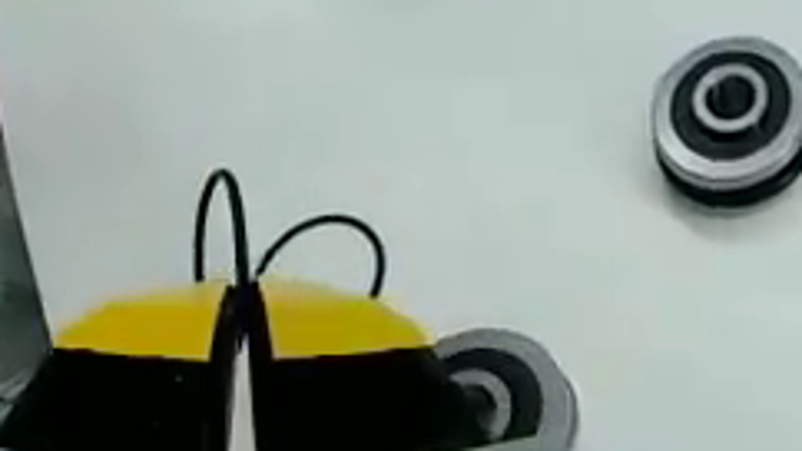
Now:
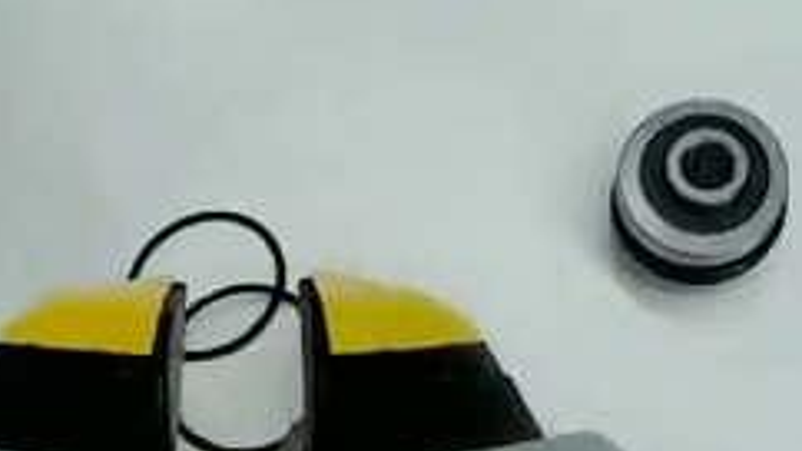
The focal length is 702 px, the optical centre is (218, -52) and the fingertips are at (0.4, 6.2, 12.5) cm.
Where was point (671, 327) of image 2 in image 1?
[719, 248]
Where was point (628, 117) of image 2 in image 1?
[656, 69]
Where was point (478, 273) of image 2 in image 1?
[544, 229]
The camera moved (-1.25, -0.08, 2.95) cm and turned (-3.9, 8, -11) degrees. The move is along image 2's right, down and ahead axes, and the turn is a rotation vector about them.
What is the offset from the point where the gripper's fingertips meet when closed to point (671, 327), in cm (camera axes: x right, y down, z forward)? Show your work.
In image 1: (719, 248)
Lens distortion: too large to triangulate
Estimated depth ≈ 11.0 cm
Right of the camera ≈ 9.6 cm
Down from the camera ≈ 8.0 cm
Offset = (right, down, depth) − fingertips = (9.6, 8.0, 11.0) − (0.4, 6.2, 12.5) = (9.2, 1.8, -1.5) cm
Between the fingers? no
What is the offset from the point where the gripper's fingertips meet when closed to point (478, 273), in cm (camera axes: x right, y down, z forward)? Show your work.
In image 1: (544, 229)
Lens distortion: noticeable, but triangulation still works here
With the camera's turn undone = (544, 229) rotated by (3.9, -8, 11) degrees = (376, 207)
Parallax in x = 376 − 478 = -102 px
Pixels from centre = 376 − 218 = 158 px
Depth = (focal length × move right − pixels from centre × move ahead) ÷ parallax = (702 × (-1.25) − 158 × 2.95) ÷ (-102) = (-877.5 − 466.1) ÷ (-102) = -1343.6 ÷ (-102) = 13.2 cm
Right of the camera ≈ 5.6 cm
Down from the camera ≈ 7.0 cm
Offset = (right, down, depth) − fingertips = (5.6, 7.0, 13.2) − (0.4, 6.2, 12.5) = (5.2, 0.8, 0.7) cm
Between the fingers? no
